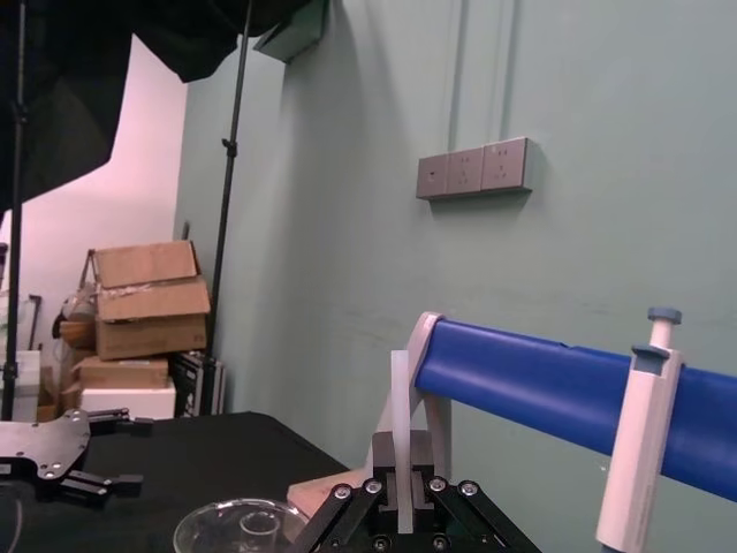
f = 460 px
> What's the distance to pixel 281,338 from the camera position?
Pixel 281,338 sits about 1.50m away.
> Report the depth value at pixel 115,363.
I'd say 1.73m.
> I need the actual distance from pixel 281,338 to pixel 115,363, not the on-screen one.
Roughly 0.73m in a straight line.
